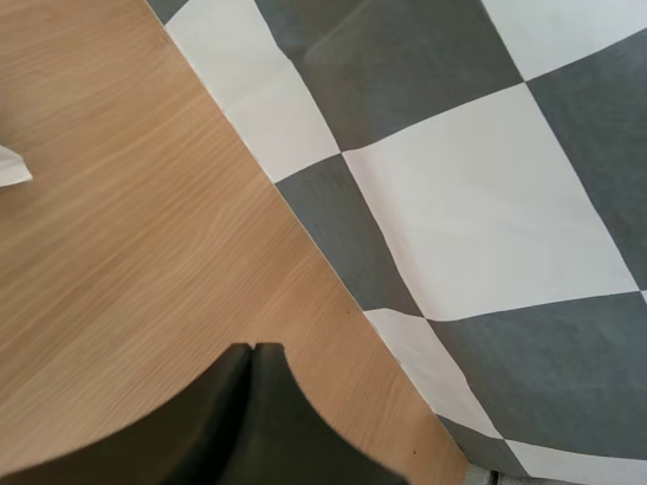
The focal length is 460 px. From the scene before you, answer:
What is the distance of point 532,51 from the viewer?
21.5cm

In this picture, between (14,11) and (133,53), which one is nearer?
(14,11)

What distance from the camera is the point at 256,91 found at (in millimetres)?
357

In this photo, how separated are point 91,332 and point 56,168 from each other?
0.343 ft

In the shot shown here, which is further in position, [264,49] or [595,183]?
[264,49]

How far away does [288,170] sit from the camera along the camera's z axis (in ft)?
1.276

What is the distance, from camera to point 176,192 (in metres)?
0.333

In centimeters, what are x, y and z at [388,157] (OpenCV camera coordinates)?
(4.4, -5.8, 31.2)

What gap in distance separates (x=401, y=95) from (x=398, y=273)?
158mm

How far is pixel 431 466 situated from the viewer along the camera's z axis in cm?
48.9

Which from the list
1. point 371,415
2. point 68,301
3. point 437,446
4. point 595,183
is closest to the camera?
point 595,183

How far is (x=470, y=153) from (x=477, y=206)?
0.040 metres

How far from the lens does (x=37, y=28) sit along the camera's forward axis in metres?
0.284

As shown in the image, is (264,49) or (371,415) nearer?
(264,49)

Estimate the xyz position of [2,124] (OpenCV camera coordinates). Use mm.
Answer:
(-190, -70, 262)

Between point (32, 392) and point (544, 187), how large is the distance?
0.311 metres

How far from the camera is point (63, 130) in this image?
0.285m

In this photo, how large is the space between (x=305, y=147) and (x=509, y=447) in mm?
345

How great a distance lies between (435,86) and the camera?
0.839 ft

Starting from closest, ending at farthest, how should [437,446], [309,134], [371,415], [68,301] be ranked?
[68,301]
[309,134]
[371,415]
[437,446]

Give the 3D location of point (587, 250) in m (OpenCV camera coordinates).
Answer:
(0.158, 0.005, 0.279)

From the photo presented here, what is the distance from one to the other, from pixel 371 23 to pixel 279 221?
7.40 inches

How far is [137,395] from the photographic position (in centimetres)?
29.0
